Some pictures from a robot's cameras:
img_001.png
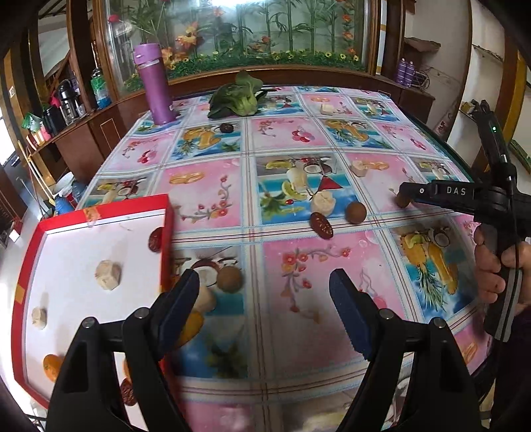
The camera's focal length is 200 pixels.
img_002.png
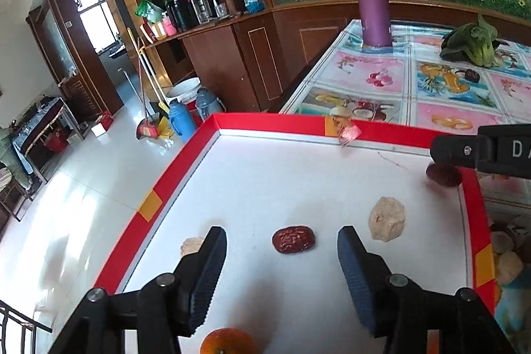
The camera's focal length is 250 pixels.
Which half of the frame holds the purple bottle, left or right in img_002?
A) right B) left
A
